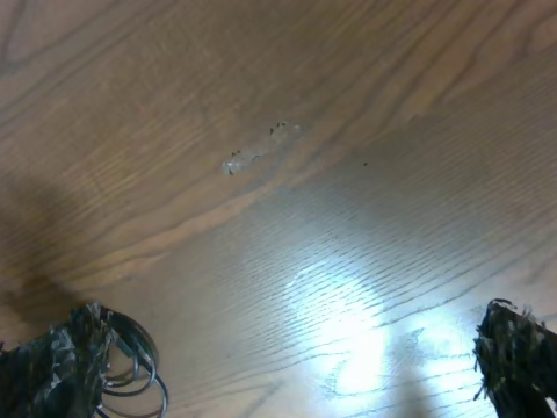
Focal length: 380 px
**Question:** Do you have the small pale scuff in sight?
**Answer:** yes

